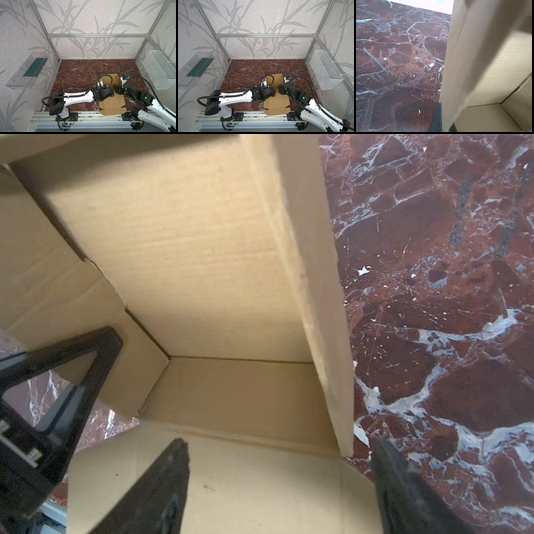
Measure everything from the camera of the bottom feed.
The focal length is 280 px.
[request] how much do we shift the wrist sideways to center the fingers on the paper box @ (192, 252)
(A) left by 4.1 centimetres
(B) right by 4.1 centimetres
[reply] A
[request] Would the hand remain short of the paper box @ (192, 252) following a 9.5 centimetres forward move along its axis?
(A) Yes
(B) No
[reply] B
